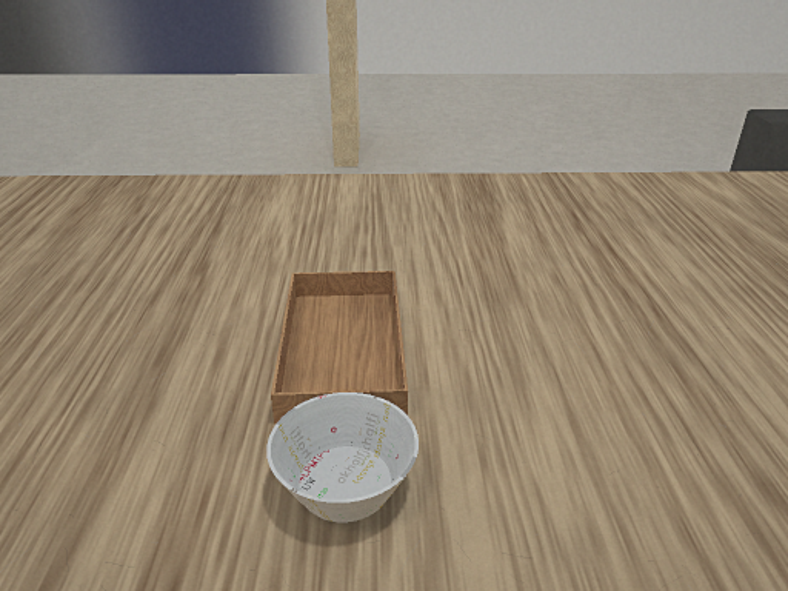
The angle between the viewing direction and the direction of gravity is 58 degrees.
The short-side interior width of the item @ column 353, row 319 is 2.4 in.
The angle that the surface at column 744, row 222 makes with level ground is 0 degrees.
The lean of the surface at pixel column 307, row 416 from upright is 24 degrees.
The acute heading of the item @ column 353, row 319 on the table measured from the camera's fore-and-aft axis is 3 degrees.
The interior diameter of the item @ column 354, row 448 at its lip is 2.3 in.
